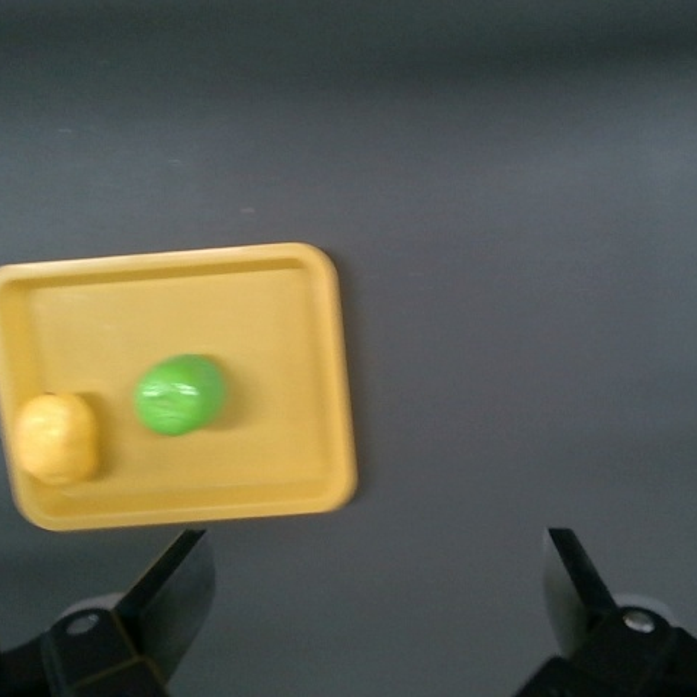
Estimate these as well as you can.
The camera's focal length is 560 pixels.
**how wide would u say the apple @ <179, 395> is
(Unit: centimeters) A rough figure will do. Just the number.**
8

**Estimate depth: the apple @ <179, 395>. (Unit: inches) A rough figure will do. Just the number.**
20

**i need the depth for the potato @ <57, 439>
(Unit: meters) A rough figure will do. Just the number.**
0.52

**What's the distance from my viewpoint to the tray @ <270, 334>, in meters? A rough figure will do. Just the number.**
0.56

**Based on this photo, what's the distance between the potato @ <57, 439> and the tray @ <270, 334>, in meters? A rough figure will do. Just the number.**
0.22

